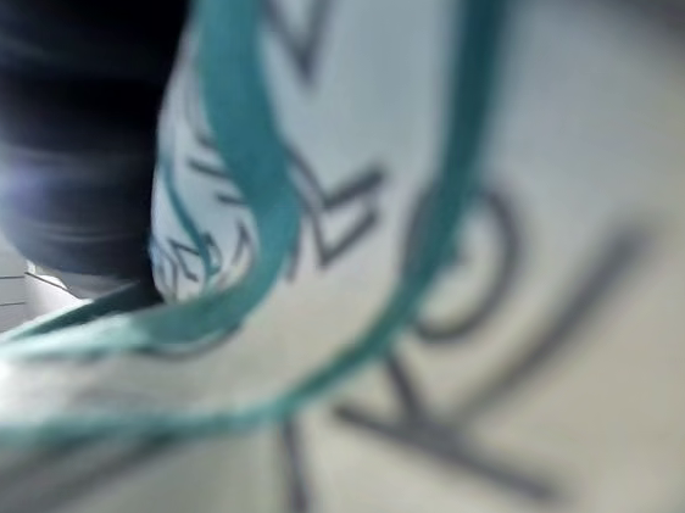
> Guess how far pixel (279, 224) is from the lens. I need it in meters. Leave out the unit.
0.086
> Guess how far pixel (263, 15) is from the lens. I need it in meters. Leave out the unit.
0.077
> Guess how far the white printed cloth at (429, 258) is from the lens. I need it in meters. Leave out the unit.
0.067
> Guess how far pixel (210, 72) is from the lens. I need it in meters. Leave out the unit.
0.068
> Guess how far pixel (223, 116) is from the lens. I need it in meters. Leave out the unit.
0.071
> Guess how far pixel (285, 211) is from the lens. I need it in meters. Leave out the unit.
0.083
